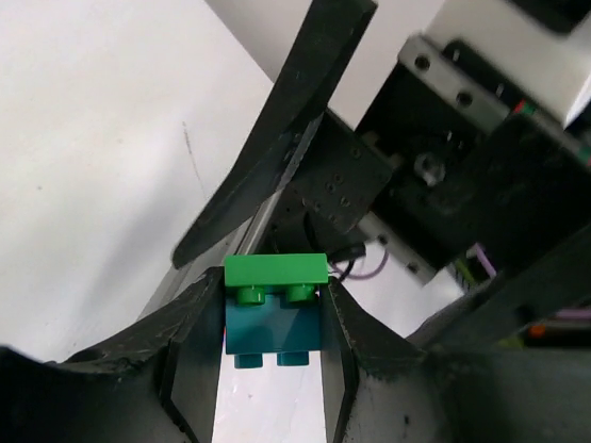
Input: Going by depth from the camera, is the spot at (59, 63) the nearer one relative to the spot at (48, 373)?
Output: No
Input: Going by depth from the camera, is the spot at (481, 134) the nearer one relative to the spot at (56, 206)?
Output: Yes
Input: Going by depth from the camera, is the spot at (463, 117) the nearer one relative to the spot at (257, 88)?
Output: Yes
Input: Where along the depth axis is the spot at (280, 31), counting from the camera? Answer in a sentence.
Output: Along the camera's viewing axis, the spot at (280, 31) is 660 millimetres out.
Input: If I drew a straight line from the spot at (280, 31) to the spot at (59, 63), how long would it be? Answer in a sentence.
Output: From the spot at (280, 31) to the spot at (59, 63) it is 357 millimetres.
